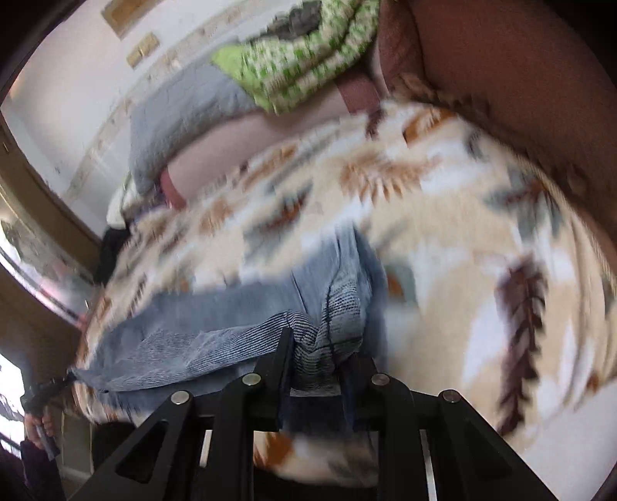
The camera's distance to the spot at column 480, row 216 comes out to 209 millimeters.
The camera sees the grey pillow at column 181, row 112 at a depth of 529 millimeters.
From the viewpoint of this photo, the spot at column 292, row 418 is 190 millimeters away.
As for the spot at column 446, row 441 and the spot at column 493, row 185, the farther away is the spot at column 493, row 185.
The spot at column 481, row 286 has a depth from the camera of 170 millimeters.
